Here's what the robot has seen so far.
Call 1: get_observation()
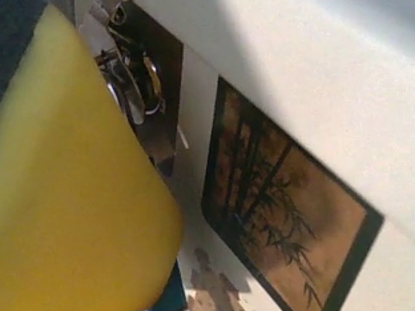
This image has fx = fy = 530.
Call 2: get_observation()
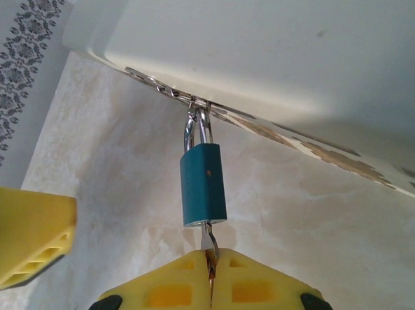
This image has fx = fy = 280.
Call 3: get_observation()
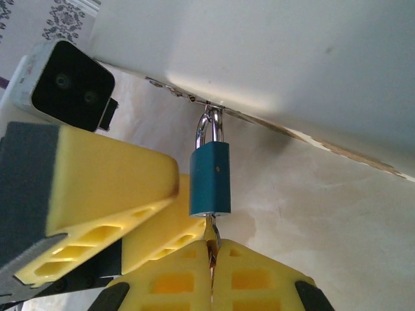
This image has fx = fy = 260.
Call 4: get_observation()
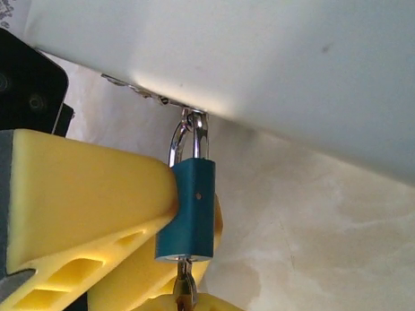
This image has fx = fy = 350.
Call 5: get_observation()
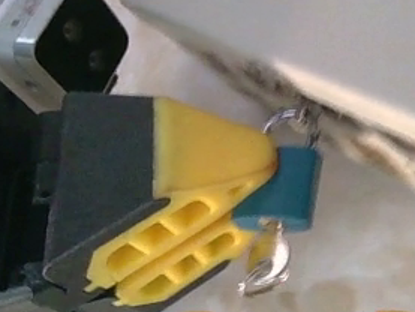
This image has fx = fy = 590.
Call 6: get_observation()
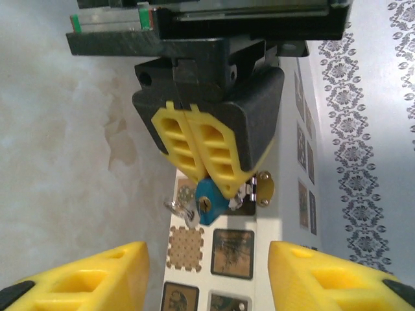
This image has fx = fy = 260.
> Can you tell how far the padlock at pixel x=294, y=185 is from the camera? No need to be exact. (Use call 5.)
It's roughly 7 inches from the lens.
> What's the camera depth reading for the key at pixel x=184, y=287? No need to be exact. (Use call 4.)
Roughly 3 inches.
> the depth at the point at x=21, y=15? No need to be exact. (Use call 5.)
Somewhere near 9 inches.
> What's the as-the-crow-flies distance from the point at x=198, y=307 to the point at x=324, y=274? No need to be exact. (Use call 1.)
~2 inches
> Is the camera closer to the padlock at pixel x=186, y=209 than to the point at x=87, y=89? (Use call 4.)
Yes.
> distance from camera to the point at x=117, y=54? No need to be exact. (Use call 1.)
It's 3 inches away.
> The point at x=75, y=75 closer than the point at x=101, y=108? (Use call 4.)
No.
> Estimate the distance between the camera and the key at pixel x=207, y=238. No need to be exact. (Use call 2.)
It's about 3 inches away.
